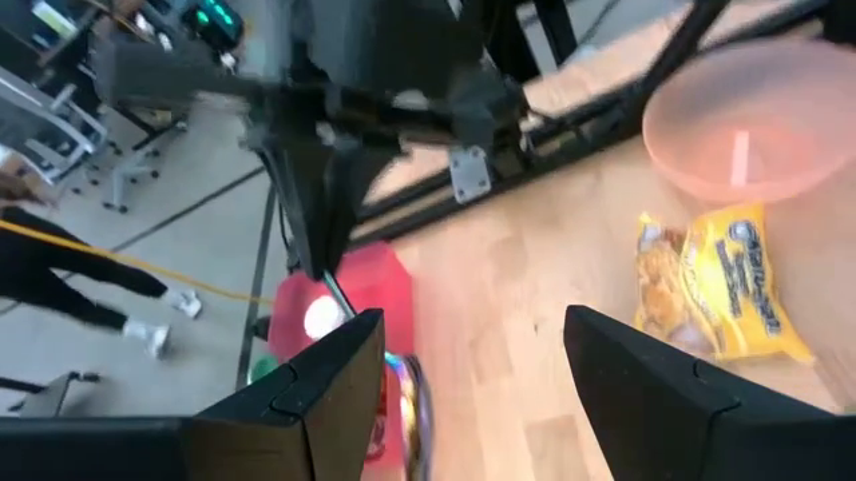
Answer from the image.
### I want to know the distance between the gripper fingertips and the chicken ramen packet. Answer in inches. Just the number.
12

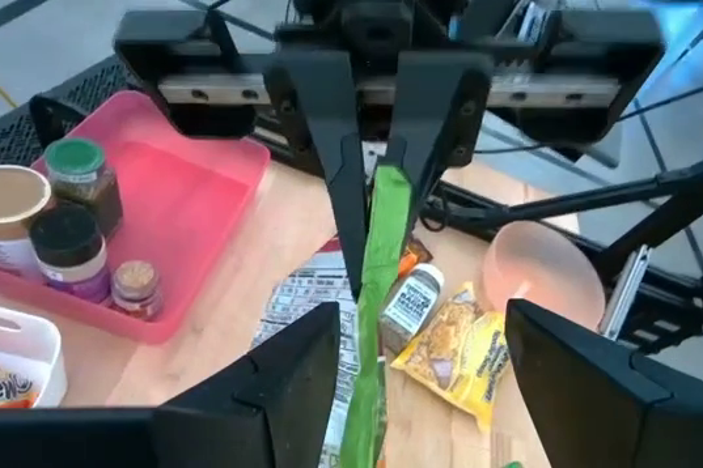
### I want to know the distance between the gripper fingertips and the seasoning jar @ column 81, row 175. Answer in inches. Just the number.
15

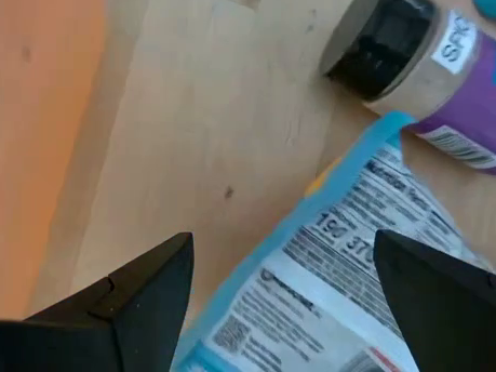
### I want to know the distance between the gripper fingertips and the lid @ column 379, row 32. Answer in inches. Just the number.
3

